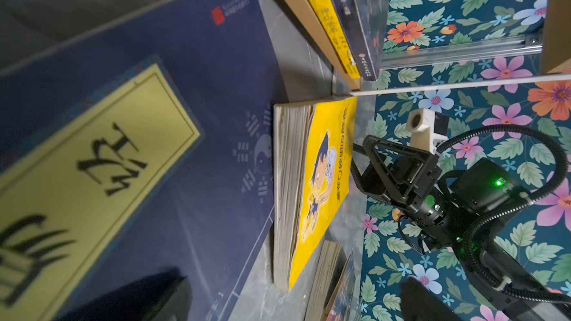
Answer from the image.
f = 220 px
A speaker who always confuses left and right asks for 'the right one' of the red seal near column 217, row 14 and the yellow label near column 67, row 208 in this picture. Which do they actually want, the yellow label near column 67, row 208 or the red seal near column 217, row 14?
the yellow label
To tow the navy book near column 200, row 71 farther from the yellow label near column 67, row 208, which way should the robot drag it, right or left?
right
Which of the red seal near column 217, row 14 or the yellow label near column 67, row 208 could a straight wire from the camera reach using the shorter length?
the yellow label
